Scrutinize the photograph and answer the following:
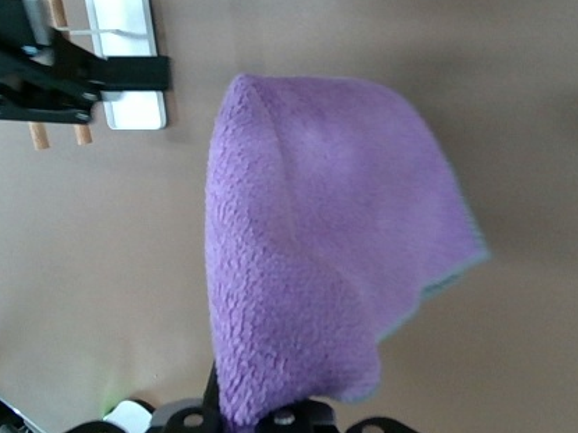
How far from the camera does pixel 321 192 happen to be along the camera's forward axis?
18.4 cm

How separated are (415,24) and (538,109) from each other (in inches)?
4.48

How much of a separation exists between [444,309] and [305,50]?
0.263 meters

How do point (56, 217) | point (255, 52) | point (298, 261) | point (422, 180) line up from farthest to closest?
point (56, 217), point (255, 52), point (422, 180), point (298, 261)

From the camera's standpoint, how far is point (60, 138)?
76.2cm

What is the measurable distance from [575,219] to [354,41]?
224mm

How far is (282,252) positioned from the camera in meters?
0.151

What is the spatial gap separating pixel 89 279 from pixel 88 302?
0.155 feet

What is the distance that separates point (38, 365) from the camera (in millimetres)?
1036

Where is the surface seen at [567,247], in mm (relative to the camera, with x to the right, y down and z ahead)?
(208, 23, 403)

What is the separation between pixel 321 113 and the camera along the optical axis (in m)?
0.210

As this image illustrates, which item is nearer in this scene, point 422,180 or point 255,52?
point 422,180

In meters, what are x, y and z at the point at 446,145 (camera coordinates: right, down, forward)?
(0.127, -0.058, 0.432)

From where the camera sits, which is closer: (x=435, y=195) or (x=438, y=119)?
(x=435, y=195)

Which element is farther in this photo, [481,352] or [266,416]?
[481,352]

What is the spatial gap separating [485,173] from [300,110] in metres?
0.274

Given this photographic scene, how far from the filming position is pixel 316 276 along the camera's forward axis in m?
0.152

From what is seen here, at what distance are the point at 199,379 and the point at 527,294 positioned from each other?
1.499 ft

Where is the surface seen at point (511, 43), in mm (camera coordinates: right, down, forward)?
(161, -125, 379)

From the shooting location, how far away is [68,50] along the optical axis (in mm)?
349

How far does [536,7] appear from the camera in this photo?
0.362m

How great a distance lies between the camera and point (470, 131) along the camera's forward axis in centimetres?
41.7

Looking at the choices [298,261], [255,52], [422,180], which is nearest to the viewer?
[298,261]
